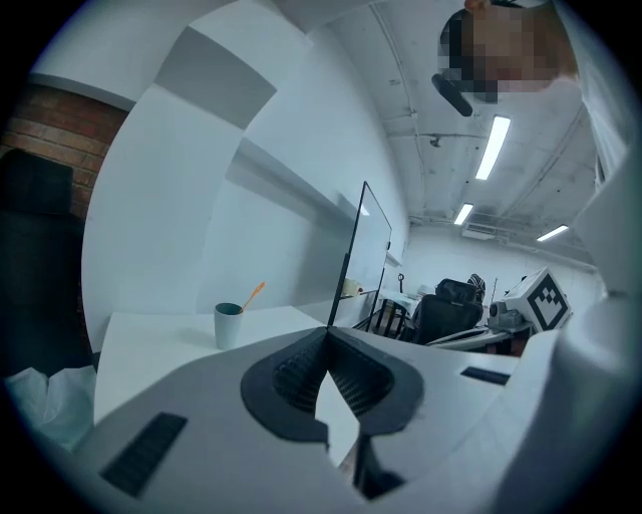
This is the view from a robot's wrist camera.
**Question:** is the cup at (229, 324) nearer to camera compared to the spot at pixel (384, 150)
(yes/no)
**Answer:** yes

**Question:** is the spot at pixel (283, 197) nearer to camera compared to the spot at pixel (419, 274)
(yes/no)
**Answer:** yes

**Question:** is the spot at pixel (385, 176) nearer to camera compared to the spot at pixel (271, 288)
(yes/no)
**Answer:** no

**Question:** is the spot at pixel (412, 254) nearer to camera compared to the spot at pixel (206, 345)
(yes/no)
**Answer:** no

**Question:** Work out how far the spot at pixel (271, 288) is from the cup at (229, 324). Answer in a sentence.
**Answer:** The real-world distance between the spot at pixel (271, 288) and the cup at (229, 324) is approximately 0.61 m.

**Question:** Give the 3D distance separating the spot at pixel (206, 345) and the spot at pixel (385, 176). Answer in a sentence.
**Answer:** The distance from the spot at pixel (206, 345) to the spot at pixel (385, 176) is 2.42 m.

